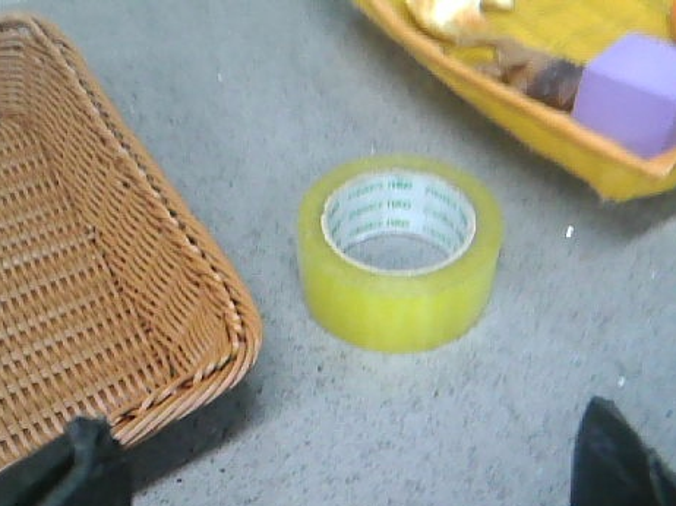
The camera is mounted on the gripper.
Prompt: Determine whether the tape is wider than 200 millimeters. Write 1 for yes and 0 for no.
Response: 0

